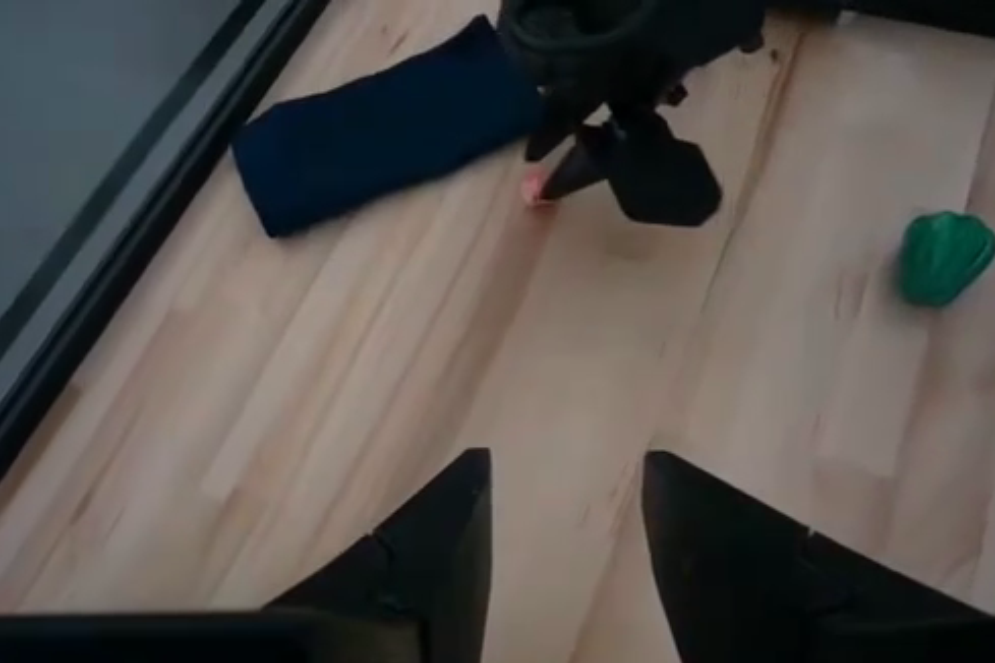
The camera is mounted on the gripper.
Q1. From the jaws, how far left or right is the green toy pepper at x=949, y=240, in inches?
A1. 9.7 inches to the right

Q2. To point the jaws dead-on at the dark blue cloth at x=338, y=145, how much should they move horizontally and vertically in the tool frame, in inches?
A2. 5.5 inches to the left, 1.9 inches up

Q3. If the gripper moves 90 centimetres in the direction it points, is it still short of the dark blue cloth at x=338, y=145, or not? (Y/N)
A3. N

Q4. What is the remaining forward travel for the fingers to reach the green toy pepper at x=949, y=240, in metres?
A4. 0.292 metres

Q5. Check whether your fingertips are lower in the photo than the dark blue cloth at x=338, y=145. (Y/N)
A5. Y

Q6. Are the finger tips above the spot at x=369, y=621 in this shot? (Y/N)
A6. Y

